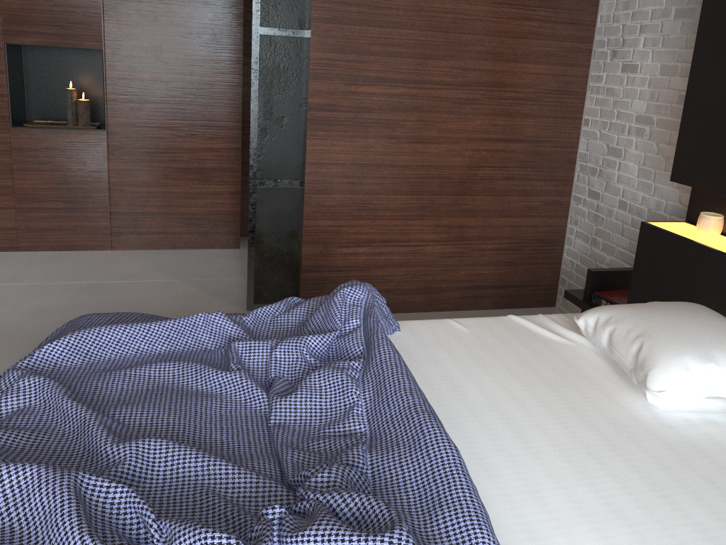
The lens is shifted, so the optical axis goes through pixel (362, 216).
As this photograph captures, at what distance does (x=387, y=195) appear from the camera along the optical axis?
3.25m

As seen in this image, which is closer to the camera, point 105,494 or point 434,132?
point 105,494

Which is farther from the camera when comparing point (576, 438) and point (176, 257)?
point (176, 257)

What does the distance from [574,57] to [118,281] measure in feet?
9.31

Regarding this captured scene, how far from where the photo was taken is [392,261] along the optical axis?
11.0ft

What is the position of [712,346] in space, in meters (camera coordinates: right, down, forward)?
(0.99, 0.37, 1.77)

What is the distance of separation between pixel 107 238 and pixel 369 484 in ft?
11.4

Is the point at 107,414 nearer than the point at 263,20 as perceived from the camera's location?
Yes

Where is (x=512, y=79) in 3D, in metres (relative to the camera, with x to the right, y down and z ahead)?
(0.78, -0.71, 3.26)

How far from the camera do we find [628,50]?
3.05 metres

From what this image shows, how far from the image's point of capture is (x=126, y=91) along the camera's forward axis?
3959 millimetres

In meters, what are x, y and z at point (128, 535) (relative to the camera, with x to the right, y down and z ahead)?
(-0.38, 0.51, 1.00)

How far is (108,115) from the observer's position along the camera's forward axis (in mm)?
3970

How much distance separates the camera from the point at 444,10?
121 inches

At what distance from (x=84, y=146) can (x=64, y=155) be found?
132 mm

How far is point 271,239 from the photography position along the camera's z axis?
3256 mm

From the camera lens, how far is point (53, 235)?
4.07 meters

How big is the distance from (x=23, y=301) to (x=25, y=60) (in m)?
1.74

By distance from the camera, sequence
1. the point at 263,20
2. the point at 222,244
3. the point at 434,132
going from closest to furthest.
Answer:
the point at 263,20
the point at 434,132
the point at 222,244

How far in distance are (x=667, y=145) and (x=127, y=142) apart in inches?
124

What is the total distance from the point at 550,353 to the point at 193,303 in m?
2.04

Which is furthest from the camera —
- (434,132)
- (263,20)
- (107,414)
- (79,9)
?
(79,9)

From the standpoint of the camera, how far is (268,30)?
299 cm
